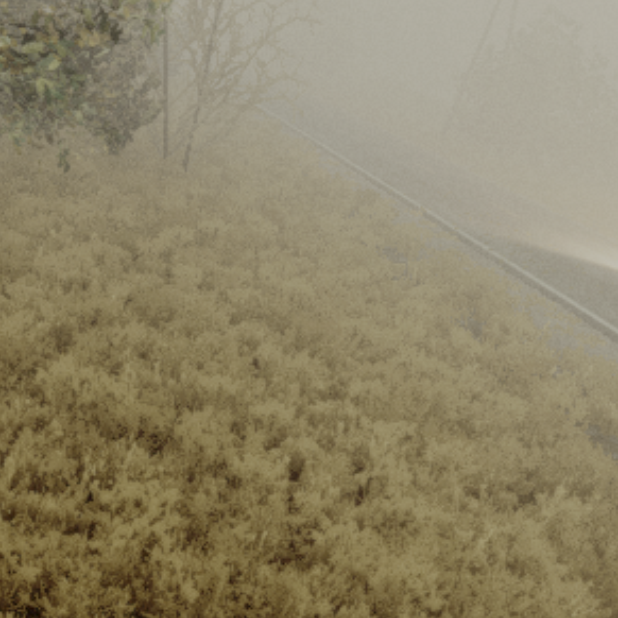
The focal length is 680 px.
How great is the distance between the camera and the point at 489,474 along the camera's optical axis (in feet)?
24.8

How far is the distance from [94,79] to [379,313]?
245 inches

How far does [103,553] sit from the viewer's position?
15.8 ft

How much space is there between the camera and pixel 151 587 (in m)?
4.88

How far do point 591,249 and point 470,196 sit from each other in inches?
177

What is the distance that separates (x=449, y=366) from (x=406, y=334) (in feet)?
3.00

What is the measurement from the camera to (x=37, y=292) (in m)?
8.48

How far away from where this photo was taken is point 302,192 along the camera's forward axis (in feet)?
56.4

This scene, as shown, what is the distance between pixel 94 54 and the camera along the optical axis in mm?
11650

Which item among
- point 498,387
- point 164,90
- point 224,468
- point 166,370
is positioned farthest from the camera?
point 164,90

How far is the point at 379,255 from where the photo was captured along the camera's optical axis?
1388 centimetres

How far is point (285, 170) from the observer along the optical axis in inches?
714

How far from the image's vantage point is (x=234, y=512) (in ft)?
20.1

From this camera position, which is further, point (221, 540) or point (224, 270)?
point (224, 270)

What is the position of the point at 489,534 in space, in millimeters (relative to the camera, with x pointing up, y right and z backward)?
(-2000, 1548, -6256)

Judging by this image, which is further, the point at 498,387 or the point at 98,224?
the point at 98,224

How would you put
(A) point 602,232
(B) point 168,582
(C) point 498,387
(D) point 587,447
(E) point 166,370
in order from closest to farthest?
(B) point 168,582, (E) point 166,370, (D) point 587,447, (C) point 498,387, (A) point 602,232

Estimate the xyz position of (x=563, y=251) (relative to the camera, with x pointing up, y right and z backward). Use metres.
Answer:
(1.47, 6.52, -19.11)

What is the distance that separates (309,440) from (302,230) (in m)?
7.58

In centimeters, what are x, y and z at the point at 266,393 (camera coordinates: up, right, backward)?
(-101, -54, -796)

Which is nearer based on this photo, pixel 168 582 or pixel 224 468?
pixel 168 582
